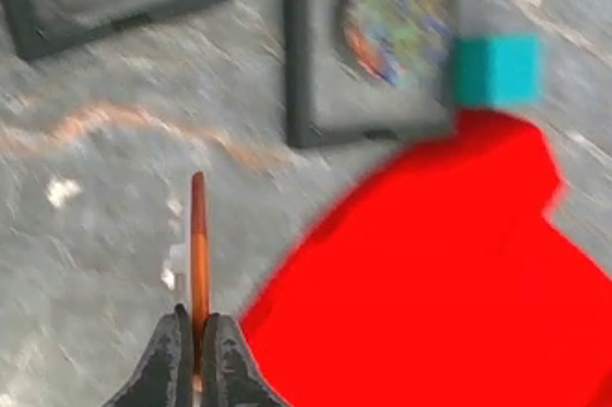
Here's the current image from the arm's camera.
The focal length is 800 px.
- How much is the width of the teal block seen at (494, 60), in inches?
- Roughly 1.2 in.
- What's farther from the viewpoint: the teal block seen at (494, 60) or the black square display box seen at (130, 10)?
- The teal block.
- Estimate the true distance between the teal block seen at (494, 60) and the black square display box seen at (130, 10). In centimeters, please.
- Roughly 13.3 cm.
